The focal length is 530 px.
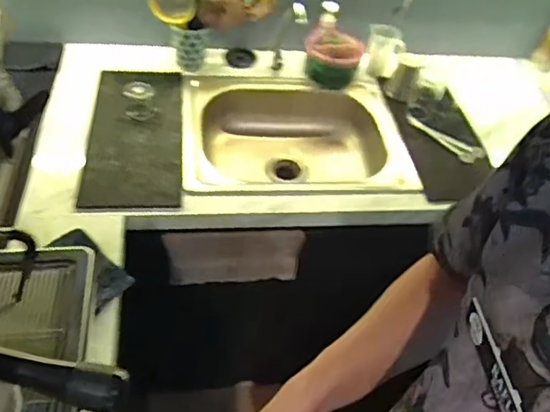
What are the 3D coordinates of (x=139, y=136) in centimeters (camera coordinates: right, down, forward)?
(-28.9, -14.8, 113.6)

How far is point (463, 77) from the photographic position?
129.4cm

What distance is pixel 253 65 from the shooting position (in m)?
1.31

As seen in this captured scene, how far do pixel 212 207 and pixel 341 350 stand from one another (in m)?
0.56

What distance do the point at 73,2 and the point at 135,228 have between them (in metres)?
0.61

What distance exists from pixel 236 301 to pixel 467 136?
26.58 inches

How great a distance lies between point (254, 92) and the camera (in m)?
1.31

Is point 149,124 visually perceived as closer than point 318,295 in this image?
Yes

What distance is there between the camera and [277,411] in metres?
0.50

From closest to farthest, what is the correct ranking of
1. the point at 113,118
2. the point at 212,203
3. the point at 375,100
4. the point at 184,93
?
the point at 212,203 → the point at 113,118 → the point at 184,93 → the point at 375,100

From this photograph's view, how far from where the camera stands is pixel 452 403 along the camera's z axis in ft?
0.95

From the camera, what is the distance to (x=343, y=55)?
1.26 m

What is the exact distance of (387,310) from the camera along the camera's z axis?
0.51m

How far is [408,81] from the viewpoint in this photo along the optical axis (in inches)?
49.15

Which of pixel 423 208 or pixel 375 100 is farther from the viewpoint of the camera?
pixel 375 100

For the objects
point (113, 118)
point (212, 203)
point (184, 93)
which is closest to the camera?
point (212, 203)

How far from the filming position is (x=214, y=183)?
3.574 ft

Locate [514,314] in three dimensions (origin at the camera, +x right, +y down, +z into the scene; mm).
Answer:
(120, 54, 267)

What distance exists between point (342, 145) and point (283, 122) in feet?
0.55

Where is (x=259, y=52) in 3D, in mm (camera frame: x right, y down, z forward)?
(-39, -381, 1320)

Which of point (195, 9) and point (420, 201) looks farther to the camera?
point (195, 9)

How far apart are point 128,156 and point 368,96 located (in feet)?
2.09

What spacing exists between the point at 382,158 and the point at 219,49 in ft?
1.69
